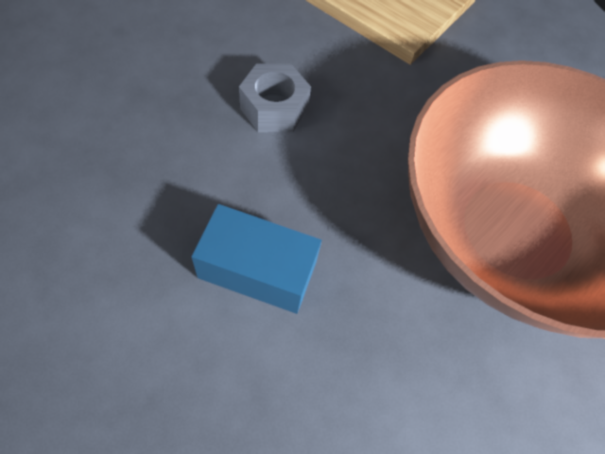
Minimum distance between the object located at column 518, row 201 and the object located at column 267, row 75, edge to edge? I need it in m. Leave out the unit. 0.076
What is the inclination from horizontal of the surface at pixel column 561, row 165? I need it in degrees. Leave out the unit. 39
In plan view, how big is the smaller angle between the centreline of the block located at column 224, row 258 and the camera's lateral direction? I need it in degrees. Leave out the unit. 19
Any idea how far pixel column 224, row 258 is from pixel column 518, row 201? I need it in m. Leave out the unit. 0.181
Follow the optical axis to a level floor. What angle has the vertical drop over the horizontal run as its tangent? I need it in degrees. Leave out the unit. 62
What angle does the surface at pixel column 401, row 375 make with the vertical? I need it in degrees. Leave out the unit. 90
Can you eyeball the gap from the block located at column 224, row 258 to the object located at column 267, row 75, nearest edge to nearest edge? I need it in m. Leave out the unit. 0.072
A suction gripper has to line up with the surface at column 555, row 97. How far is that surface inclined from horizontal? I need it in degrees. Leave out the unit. 66
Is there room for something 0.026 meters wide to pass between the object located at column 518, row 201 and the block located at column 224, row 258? Yes.
